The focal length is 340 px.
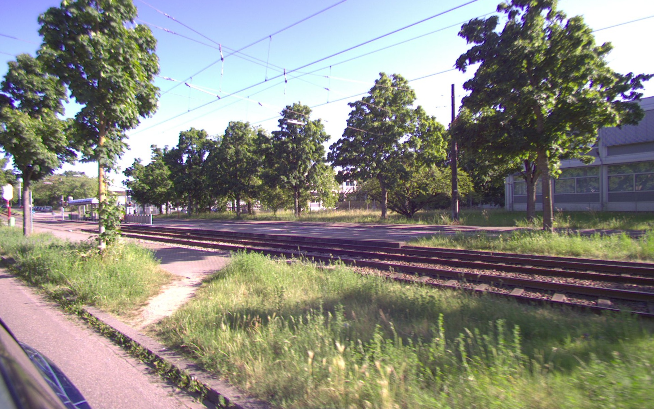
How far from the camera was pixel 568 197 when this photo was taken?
33.0m

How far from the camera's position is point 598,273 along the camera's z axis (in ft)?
24.5

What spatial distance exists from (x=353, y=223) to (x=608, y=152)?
23.6 metres

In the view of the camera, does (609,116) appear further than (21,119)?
No

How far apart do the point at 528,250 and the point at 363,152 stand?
62.2ft

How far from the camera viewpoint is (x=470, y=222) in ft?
92.0

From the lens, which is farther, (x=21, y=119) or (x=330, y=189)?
(x=330, y=189)

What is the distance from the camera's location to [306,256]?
1118cm

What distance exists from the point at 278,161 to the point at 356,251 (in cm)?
2879

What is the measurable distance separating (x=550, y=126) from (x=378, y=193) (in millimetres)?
26150

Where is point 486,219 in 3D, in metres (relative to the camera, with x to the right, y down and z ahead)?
(14.29, 1.35, 29.44)

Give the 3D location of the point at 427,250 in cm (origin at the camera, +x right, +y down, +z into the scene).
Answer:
(385, 167, 1237)

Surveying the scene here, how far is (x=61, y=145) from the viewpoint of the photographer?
1425 cm

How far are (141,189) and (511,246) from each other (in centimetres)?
6294

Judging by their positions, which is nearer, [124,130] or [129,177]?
[124,130]

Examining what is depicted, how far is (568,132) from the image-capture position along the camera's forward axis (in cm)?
1079

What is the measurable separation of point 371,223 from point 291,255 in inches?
773

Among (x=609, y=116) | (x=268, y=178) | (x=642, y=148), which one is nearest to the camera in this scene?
(x=609, y=116)

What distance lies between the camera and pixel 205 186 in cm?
4538

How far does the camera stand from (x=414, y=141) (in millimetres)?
27904

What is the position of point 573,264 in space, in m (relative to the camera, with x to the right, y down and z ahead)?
(6.68, 1.58, 9.02)

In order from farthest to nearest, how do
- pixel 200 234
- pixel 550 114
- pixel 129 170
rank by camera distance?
pixel 129 170 > pixel 200 234 > pixel 550 114

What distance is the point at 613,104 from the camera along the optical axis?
10542mm
